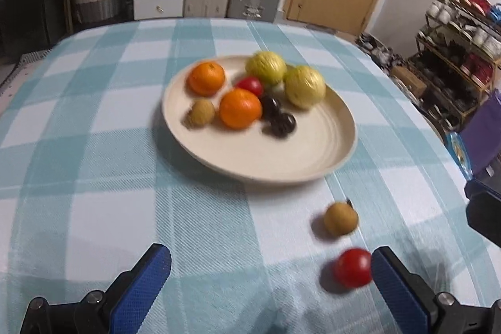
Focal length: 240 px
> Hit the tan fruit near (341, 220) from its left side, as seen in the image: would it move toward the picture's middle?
No.
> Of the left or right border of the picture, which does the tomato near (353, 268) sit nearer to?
Right.
